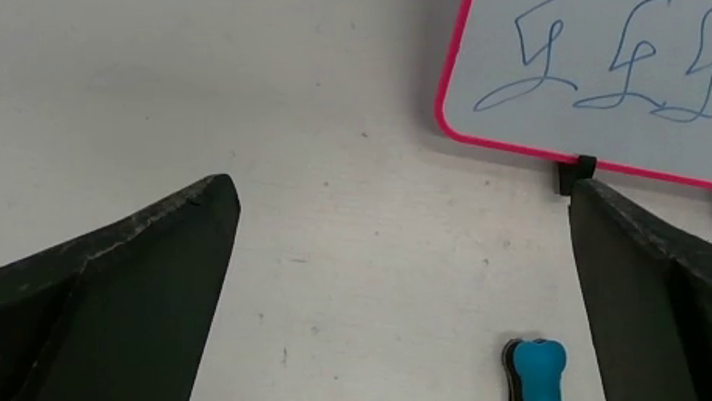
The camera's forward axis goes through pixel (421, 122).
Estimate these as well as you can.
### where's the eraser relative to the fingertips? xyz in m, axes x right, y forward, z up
(0.080, 0.241, -0.162)

